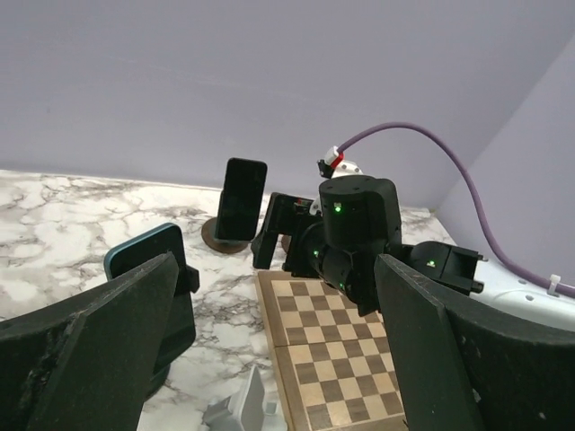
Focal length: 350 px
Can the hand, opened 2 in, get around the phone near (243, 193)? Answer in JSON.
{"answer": false}
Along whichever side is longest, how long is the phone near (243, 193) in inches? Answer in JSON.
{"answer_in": 5.7}
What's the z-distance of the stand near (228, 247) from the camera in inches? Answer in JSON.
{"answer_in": 26.0}
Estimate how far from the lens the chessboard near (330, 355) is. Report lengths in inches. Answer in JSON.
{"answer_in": 21.3}
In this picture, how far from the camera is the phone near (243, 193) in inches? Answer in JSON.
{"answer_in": 24.1}
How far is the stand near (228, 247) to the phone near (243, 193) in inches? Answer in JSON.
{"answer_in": 4.5}
